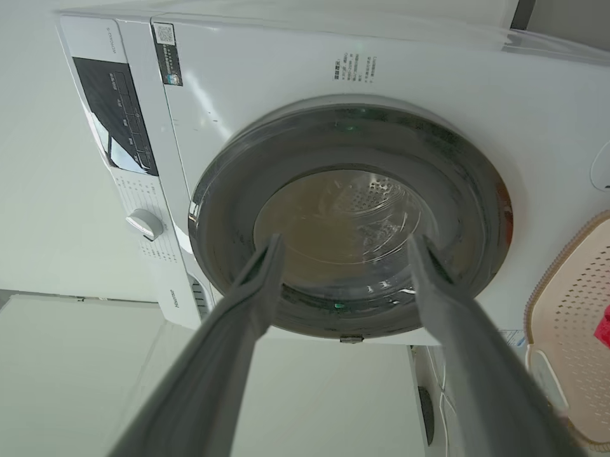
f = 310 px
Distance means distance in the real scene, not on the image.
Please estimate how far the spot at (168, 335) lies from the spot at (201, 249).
Around 1.119 m.
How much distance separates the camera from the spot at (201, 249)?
Around 0.497 m.
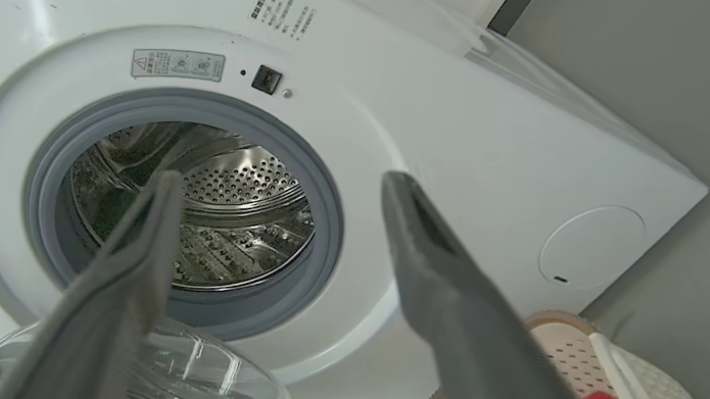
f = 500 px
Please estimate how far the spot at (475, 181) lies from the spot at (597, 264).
Around 0.192 m.
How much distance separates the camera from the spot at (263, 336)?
Around 0.644 m.
